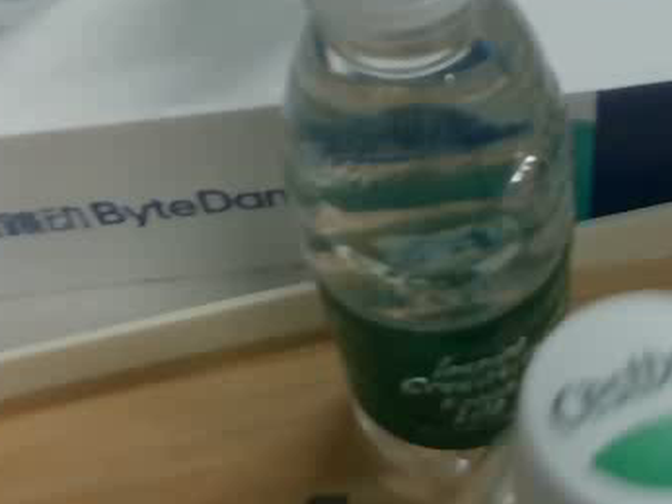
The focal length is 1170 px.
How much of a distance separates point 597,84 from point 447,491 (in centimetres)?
11.9

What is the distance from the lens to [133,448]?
1.169 feet

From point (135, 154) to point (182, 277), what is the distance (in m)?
0.065

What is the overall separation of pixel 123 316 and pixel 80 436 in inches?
1.73

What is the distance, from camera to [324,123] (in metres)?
0.224

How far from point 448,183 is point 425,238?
1.4 centimetres

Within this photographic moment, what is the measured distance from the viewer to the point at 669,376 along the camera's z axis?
0.517 feet

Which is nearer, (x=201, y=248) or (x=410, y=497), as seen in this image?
(x=410, y=497)

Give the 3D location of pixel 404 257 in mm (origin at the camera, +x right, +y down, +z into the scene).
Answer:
(14, 1, 237)

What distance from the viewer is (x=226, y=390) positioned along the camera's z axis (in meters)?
0.361

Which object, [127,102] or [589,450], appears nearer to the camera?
[589,450]

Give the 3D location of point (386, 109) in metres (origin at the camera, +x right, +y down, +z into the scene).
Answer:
(0.009, -0.026, 0.215)

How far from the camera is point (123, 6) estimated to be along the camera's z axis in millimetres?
453

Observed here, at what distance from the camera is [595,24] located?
16.02 inches

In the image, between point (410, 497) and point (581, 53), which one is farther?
point (581, 53)

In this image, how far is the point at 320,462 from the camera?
34.4 centimetres

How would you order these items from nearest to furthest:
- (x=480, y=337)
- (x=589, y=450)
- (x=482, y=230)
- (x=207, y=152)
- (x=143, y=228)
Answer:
(x=589, y=450) → (x=482, y=230) → (x=480, y=337) → (x=207, y=152) → (x=143, y=228)

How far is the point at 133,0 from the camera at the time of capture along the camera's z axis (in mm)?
454

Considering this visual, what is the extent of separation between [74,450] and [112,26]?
16.9 centimetres

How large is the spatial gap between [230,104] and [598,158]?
4.16 inches

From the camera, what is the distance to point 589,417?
0.515ft

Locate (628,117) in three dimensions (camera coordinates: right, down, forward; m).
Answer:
(0.080, -0.037, 0.322)

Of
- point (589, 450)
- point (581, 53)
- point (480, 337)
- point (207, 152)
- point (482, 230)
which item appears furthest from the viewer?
point (581, 53)
